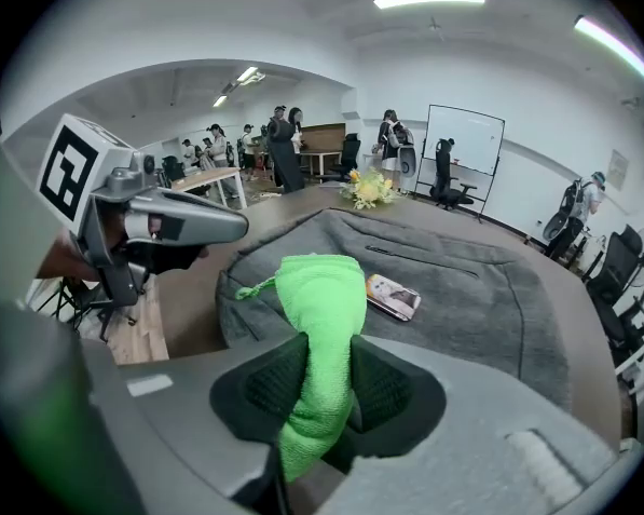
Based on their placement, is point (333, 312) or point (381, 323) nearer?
point (333, 312)

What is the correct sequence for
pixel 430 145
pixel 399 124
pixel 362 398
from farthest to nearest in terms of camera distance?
1. pixel 430 145
2. pixel 399 124
3. pixel 362 398

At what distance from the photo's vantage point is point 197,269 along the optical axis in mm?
297

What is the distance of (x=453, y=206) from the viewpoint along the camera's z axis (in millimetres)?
1825

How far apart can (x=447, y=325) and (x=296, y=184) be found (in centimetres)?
133.2

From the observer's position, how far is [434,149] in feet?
6.600

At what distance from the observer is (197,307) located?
8.76 inches

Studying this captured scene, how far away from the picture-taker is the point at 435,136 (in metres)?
1.888

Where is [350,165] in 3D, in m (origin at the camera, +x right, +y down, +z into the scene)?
(0.603, -2.032, 3.289)

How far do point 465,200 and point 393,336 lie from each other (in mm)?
2511

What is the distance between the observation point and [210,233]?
5.14 inches

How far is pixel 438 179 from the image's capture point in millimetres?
1776

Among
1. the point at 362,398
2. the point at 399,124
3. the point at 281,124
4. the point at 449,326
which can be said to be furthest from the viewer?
the point at 399,124

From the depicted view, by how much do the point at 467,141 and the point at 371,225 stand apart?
2972 millimetres

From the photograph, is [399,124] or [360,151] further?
[360,151]

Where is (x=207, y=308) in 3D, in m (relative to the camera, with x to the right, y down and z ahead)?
(-0.179, 0.079, 0.222)

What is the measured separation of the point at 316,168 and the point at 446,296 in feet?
15.487

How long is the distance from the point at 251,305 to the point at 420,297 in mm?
198

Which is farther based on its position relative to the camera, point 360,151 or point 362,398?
point 360,151

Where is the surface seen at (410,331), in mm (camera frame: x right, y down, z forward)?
(93, 79, 150)

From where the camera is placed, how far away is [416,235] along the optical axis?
10.08 inches

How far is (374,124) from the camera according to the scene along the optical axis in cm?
265.3

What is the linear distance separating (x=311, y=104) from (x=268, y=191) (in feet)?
8.459
